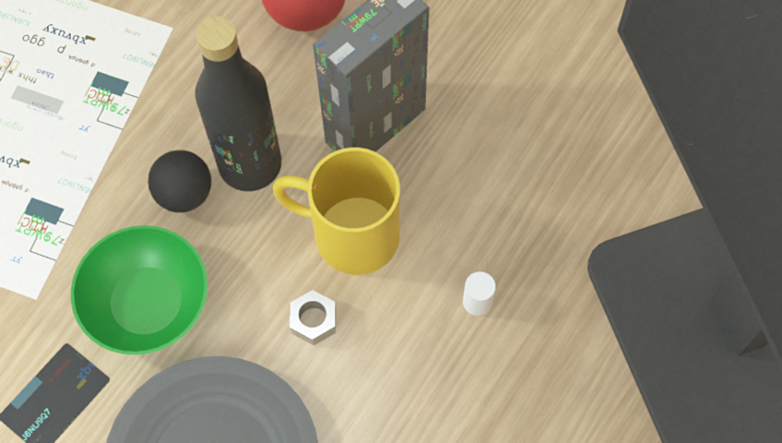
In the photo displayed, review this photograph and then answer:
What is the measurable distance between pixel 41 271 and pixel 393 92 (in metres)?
0.354

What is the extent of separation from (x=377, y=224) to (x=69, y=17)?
0.414m

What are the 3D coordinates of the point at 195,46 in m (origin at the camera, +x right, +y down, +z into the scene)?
(-0.190, -0.169, 1.217)

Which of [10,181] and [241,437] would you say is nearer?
[241,437]

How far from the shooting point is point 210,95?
3.324 ft

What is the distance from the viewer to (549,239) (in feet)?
3.734

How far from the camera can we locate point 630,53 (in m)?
1.077

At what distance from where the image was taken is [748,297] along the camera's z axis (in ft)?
3.262

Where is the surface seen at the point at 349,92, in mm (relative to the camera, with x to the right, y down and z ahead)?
(-34, -105, 1028)

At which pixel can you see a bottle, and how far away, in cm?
(235, 110), 102.1 cm

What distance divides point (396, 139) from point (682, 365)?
331 millimetres

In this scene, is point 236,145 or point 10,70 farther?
point 10,70

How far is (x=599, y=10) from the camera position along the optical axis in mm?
1229

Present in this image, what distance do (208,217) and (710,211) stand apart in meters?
0.445

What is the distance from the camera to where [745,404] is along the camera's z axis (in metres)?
1.068

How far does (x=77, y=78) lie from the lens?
3.952ft

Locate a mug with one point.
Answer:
(350, 204)

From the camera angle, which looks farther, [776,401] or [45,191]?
[45,191]

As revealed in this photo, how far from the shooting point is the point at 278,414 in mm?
1068
